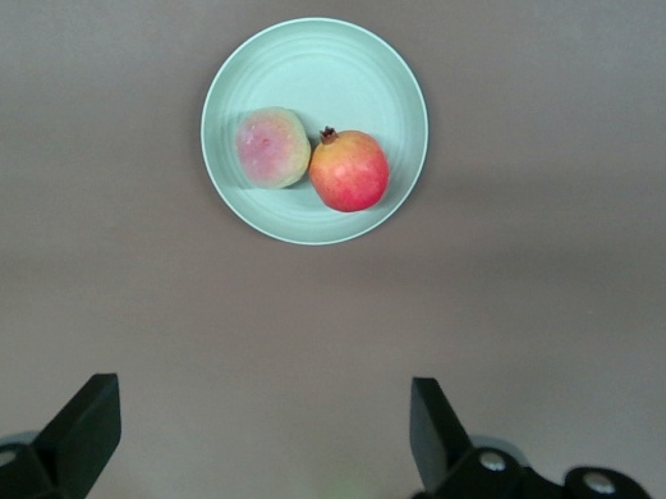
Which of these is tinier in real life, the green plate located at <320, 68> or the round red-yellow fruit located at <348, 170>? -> round red-yellow fruit
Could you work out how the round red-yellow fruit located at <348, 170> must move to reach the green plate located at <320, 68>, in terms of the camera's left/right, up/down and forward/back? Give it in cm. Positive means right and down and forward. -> (-2.4, -10.6, 4.5)
